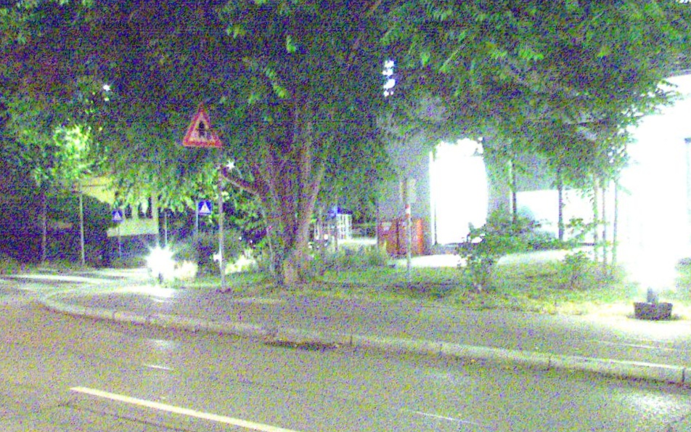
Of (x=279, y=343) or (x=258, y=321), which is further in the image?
(x=258, y=321)

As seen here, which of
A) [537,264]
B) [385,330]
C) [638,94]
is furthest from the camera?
[537,264]

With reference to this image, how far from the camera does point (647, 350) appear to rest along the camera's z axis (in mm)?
7470

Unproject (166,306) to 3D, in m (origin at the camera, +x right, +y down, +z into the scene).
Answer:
(-2.77, 1.37, 10.91)

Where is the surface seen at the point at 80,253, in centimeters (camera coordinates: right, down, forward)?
(-1425, 195, 3728)

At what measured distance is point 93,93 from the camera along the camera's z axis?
1120 cm

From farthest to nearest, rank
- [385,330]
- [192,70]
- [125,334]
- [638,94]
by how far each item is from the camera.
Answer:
[638,94] → [192,70] → [125,334] → [385,330]

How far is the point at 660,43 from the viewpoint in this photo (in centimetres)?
981

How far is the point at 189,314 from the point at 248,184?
4.06 m

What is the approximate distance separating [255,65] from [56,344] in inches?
167

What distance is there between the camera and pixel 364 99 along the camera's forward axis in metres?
10.7

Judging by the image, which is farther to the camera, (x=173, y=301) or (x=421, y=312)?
(x=173, y=301)

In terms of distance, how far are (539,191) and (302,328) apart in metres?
15.4

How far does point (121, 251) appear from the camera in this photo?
4274cm

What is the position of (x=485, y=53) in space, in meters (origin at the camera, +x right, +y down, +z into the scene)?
(1.57, -1.83, 8.75)

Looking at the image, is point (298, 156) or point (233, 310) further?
point (298, 156)

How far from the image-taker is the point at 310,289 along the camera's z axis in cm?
1239

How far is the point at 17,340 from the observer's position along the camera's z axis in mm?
8605

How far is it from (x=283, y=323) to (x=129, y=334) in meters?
2.04

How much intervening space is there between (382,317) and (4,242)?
32808mm

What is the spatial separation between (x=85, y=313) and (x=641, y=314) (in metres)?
7.80

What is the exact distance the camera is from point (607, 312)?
9.67 m

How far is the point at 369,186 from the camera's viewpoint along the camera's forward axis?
14824 mm
